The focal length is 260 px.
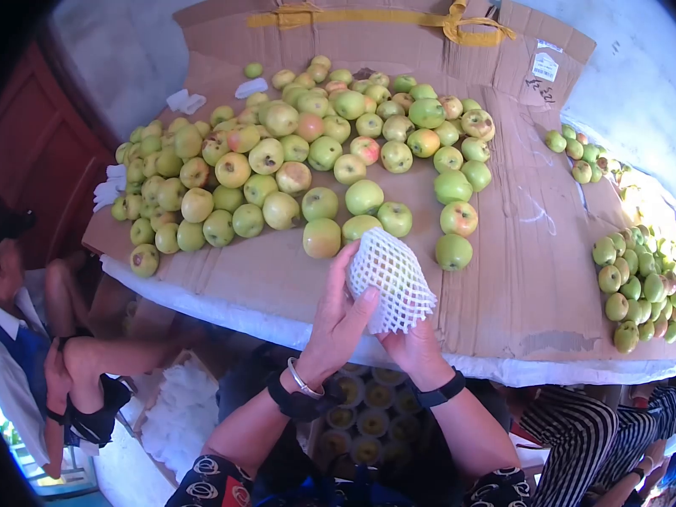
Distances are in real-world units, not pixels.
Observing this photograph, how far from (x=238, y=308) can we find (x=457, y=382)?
1.115 feet

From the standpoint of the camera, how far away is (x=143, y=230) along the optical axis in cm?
42.0

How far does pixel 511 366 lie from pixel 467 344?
0.10m

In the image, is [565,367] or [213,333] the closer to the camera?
[565,367]

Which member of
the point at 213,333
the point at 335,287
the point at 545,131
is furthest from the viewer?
the point at 213,333

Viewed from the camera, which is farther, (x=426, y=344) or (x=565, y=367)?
(x=565, y=367)

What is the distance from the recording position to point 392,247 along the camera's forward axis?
25.6 centimetres

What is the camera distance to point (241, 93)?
0.61 meters

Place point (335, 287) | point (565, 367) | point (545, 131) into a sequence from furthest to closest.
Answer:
1. point (545, 131)
2. point (565, 367)
3. point (335, 287)

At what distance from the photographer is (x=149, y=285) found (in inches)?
16.67

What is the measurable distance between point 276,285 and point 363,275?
19.6 centimetres

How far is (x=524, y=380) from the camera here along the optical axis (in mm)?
313

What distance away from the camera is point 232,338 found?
0.77 metres

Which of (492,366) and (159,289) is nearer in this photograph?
(492,366)

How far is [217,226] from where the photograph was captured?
407 millimetres

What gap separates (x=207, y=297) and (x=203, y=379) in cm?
27.8

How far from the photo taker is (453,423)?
0.25 metres

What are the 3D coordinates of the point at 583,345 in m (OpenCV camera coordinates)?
(0.468, 0.175, 0.302)

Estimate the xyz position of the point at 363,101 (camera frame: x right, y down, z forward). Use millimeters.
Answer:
(47, -318, 473)

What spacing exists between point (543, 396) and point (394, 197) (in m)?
0.64

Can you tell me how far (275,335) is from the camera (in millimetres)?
389

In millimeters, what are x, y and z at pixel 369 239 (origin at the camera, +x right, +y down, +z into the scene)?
(31, -14, 259)

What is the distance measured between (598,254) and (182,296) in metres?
0.87
